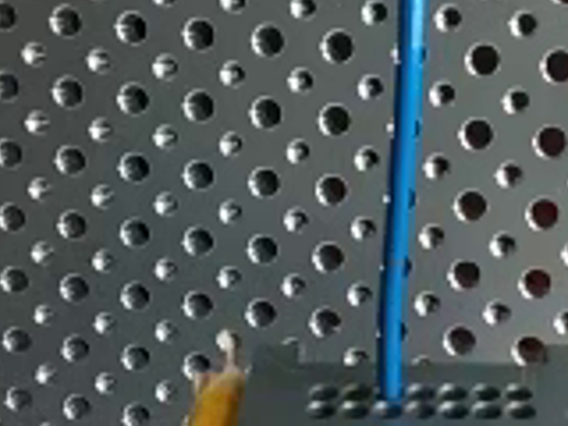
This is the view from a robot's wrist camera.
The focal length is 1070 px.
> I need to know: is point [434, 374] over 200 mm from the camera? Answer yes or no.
no
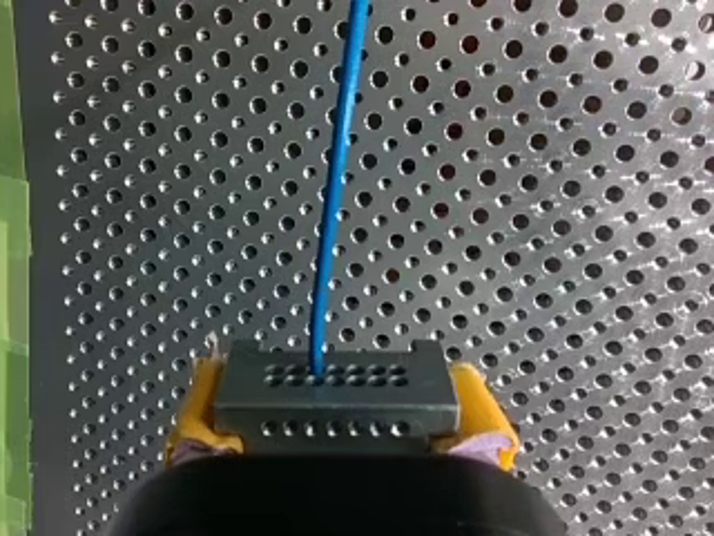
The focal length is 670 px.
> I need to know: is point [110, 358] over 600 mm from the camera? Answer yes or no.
no
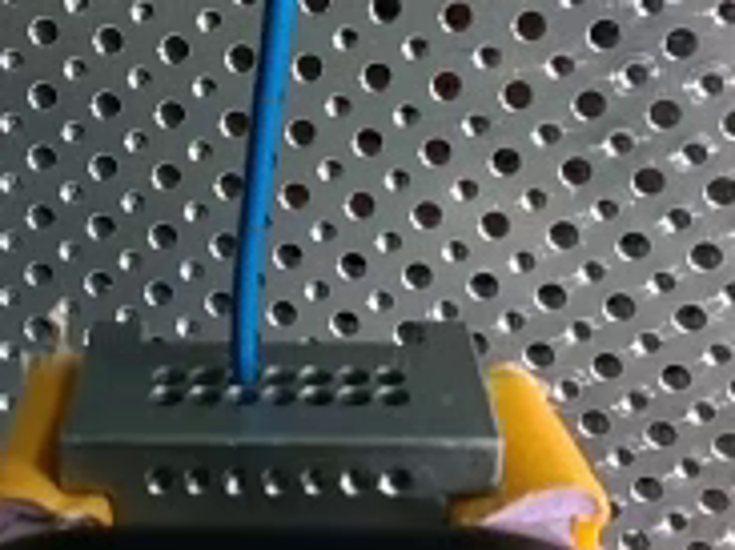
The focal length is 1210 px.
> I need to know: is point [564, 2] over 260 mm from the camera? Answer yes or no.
yes
